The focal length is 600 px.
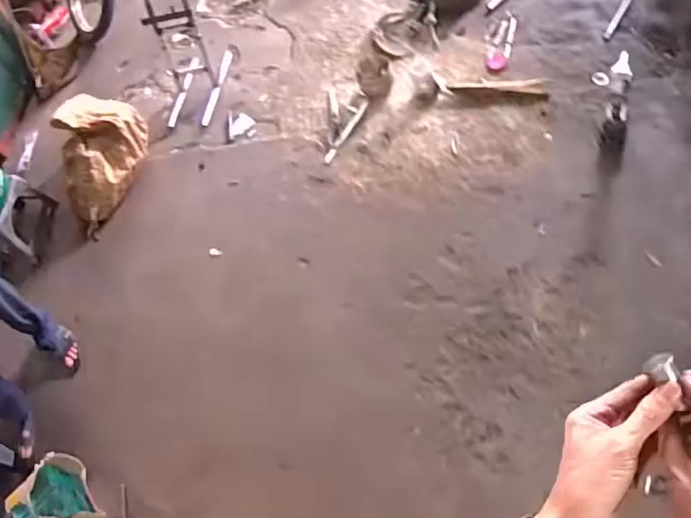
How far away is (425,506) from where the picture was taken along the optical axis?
4.407 feet

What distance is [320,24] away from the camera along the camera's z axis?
7.021 feet

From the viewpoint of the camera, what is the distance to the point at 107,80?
245.0 centimetres

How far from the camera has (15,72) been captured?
97.51 inches

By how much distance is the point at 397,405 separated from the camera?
1474mm

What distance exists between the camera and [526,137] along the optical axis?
64.77 inches

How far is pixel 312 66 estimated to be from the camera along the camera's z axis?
2.046 m

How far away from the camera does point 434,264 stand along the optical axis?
157.5 cm

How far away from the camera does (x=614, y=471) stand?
0.345 meters
